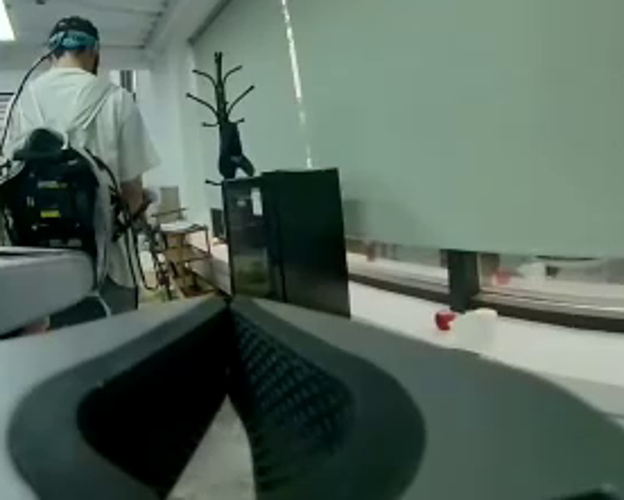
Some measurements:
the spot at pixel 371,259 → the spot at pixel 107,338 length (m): 2.2
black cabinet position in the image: 286,234
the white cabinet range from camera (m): not in view
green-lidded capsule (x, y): not in view
